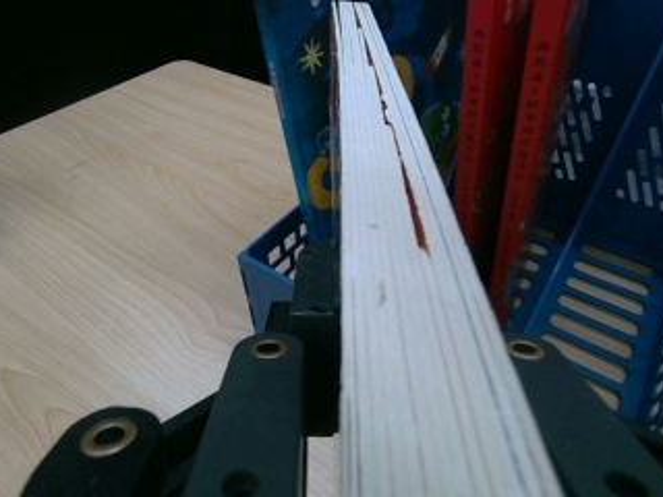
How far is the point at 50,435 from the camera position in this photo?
29.0cm

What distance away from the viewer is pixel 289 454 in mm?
56

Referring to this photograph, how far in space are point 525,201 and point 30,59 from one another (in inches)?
66.73

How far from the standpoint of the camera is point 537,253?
1.303 ft

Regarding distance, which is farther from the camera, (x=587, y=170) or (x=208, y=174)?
(x=208, y=174)

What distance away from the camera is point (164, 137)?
559 mm

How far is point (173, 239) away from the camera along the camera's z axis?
425 mm

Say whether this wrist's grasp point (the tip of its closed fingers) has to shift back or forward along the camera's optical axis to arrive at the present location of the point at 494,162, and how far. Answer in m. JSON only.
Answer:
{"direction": "forward", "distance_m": 0.132}

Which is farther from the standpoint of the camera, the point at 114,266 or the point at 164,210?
the point at 164,210

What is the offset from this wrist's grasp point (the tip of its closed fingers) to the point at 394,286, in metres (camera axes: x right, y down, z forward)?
(0.001, 0.000, -0.040)

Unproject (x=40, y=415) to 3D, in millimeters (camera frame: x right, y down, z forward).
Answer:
(-196, 112, 301)

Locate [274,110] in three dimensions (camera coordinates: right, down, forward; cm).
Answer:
(-7.7, -18.6, 60.5)

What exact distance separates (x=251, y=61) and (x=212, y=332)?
158.7 cm

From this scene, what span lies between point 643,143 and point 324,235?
25.8 centimetres

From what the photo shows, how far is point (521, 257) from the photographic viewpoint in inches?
11.25

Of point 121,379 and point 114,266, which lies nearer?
point 121,379

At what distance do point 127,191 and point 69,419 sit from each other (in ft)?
0.84

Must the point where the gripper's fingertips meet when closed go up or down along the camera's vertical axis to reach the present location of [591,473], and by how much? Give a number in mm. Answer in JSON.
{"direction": "down", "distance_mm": 20}

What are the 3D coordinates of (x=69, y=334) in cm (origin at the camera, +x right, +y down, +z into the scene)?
(-20.4, 6.7, 34.8)

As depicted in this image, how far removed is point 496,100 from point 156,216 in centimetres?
35.0

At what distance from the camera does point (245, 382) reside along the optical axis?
0.07m

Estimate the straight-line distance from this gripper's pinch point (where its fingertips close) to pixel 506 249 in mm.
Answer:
153

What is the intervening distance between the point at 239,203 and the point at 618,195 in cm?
34.6

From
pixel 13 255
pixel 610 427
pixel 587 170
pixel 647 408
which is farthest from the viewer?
pixel 13 255

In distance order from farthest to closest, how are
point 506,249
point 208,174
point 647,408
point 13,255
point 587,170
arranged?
point 208,174
point 13,255
point 587,170
point 647,408
point 506,249

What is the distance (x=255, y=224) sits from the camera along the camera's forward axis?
439mm

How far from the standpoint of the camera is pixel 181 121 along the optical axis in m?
0.59
